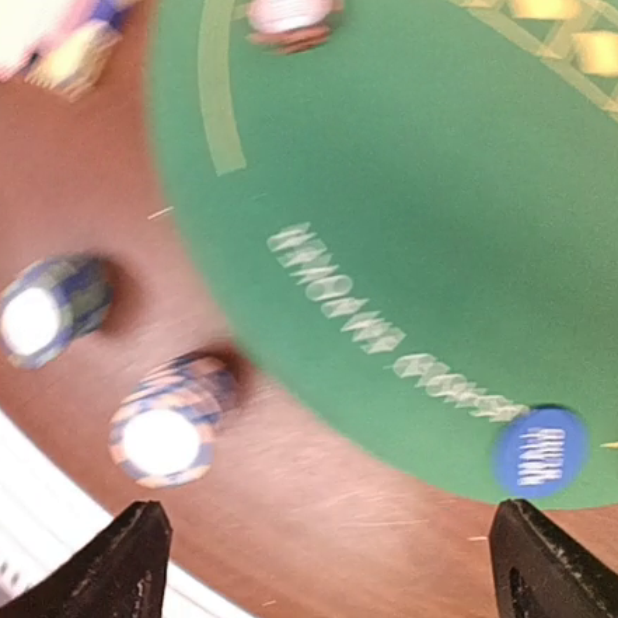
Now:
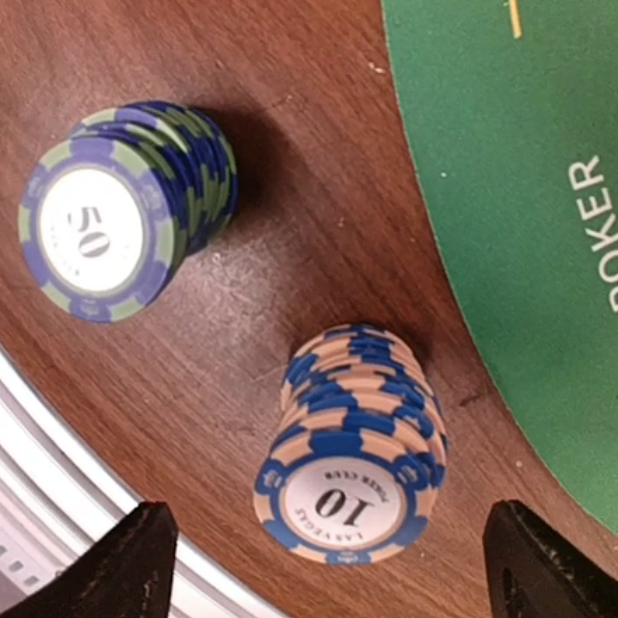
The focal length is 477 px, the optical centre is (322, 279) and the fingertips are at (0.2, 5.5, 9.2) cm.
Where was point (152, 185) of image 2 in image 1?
[58, 291]
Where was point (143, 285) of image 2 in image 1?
[58, 342]
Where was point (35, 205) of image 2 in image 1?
[1, 316]
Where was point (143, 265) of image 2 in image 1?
[57, 333]
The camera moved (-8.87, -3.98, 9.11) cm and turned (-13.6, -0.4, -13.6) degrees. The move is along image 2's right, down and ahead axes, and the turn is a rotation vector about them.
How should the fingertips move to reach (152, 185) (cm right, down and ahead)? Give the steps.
Match in image 1: (58, 291)
Lens distortion: too large to triangulate
Depth by eye ≈ 8.6 cm
Right of the camera ≈ -3.3 cm
Down from the camera ≈ -1.8 cm
Offset = (right, down, depth) - fingertips = (-3.3, -1.8, 8.6) - (0.2, 5.5, 9.2) = (-3.5, -7.3, -0.6) cm
Between the fingers? no
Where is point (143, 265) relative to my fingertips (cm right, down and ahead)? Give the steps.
Match in image 1: (57, 333)
Lens distortion: too large to triangulate
Depth by eye ≈ 9.0 cm
Right of the camera = (x - centre x) · depth / focal length = (143 - 322) · 9.0 / 477 = -3.4 cm
Down from the camera = (y - centre y) · depth / focal length = (265 - 279) · 9.0 / 477 = -0.3 cm
Offset = (right, down, depth) - fingertips = (-3.4, -0.3, 9.0) - (0.2, 5.5, 9.2) = (-3.6, -5.8, -0.2) cm
Between the fingers? no
